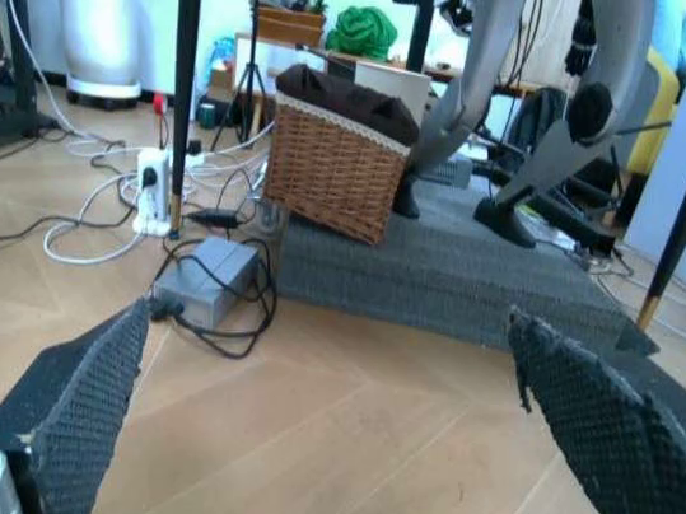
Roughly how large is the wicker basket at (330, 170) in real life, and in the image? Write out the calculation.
Real size ≈ 27.9 cm
Endpoints: (273, 148), (394, 195)
Size in pixels = √((394 − 273)² + (195 − 148)²) = 130 px
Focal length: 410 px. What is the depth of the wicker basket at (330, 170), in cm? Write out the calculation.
Distance = focal length × real size / size in pixels = 410 × 27.9 / 130 = 88.0 cm
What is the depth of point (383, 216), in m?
0.918
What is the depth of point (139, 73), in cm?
246.0
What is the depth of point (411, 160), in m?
1.101
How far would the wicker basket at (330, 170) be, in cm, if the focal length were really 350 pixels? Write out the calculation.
Distance = focal length × real size / size in pixels = 350 × 27.9 / 130 = 75.1 cm
